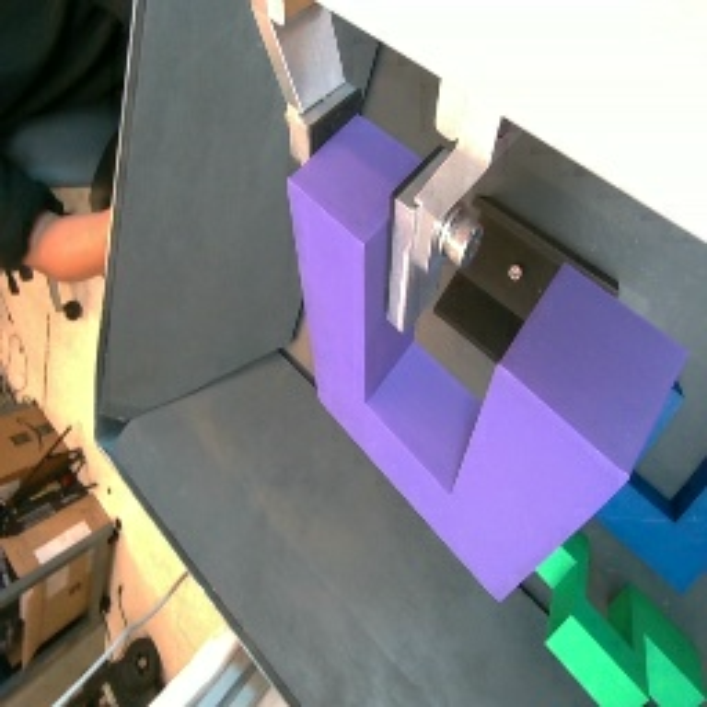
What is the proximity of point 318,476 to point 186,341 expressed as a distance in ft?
0.64

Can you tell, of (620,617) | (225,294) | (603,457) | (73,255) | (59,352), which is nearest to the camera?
(603,457)

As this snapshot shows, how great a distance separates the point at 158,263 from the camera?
1.513ft

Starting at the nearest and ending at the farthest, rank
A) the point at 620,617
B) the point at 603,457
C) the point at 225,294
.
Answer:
1. the point at 603,457
2. the point at 620,617
3. the point at 225,294

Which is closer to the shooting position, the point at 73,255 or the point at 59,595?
the point at 73,255

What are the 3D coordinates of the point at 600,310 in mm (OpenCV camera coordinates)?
(60, -8, 101)

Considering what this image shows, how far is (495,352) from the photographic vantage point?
1.226ft

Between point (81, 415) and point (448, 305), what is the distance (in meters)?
2.13

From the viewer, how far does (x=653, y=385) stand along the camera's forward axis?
93 mm

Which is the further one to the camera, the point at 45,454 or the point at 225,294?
the point at 45,454

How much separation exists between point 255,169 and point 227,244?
68 millimetres

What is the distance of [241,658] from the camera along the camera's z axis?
1.518 ft

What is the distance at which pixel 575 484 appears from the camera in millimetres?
98

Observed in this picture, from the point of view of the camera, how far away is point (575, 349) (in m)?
0.10

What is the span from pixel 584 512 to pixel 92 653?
258.9cm

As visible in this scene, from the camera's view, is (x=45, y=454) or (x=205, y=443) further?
(x=45, y=454)

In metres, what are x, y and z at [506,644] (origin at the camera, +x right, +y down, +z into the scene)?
(0.156, 0.212, 0.413)

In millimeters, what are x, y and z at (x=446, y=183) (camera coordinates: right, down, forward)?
(24, -31, 105)

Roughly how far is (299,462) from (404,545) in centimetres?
13.4

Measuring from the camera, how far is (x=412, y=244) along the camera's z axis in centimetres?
11.6

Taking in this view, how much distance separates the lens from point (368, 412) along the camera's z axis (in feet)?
0.56

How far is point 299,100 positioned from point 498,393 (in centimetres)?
8.2

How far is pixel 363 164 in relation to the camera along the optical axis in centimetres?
12.5
